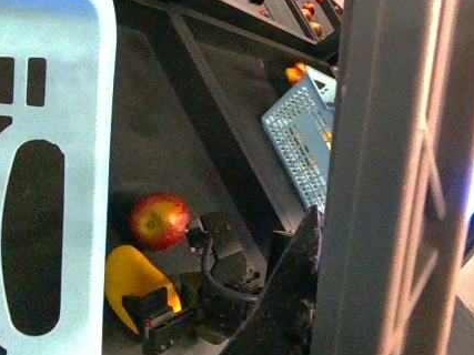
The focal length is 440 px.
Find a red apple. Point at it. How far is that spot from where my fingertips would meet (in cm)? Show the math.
Where the fingertips would meet: pixel (338, 231), depth ≈ 10.2 cm
Red apple: pixel (160, 217), depth ≈ 55.9 cm
Ahead = object depth - fingertip depth = 55.9 - 10.2 = 45.7 cm
Right of the fingertips ≈ -18.5 cm
Down from the fingertips ≈ 8.0 cm
Total distance = √(ahead² + right² + down²) = √(45.7² + (-18.5)² + 8.0²) = 49.9 cm
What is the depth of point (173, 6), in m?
0.87
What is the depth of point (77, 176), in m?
0.23
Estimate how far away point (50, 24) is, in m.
0.22
